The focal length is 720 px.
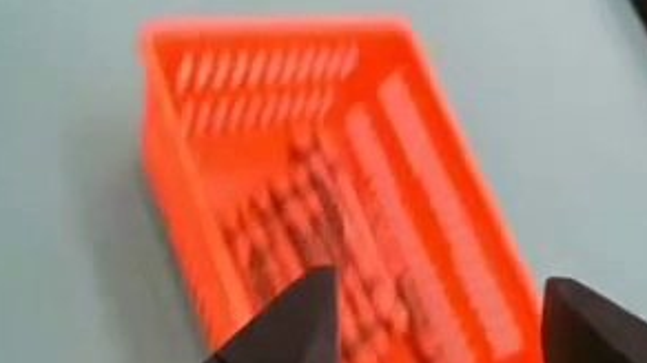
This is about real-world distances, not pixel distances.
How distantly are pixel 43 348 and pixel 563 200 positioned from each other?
0.269 metres

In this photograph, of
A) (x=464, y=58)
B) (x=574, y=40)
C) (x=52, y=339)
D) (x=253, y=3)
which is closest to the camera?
(x=52, y=339)

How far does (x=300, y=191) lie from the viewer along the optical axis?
0.961ft

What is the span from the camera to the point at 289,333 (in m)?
0.083

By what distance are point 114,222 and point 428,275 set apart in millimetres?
123

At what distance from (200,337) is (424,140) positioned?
11.5 cm

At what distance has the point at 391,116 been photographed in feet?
0.980

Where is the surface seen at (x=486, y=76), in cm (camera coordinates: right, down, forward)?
(9.3, -6.0, 40.1)

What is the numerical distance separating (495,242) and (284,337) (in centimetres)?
19.7

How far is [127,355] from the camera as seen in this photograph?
0.783 ft

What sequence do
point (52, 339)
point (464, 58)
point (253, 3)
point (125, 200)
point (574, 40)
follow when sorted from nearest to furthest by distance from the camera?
point (52, 339) < point (125, 200) < point (253, 3) < point (464, 58) < point (574, 40)

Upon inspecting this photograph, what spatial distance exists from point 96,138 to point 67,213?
0.033 m

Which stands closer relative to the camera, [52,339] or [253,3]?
[52,339]

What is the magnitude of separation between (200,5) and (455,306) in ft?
0.571

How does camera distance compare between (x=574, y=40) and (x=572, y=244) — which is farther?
(x=574, y=40)

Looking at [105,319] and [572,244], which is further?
[572,244]

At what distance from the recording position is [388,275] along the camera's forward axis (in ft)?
0.950

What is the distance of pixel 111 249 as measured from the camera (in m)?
0.254

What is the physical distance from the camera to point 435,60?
386 millimetres

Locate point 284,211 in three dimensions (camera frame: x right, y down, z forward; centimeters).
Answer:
(-1.5, 1.2, 28.4)

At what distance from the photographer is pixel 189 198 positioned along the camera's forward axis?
0.225 meters

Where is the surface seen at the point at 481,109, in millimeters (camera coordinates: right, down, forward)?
(87, -39, 385)

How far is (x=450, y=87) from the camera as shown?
1.250 ft
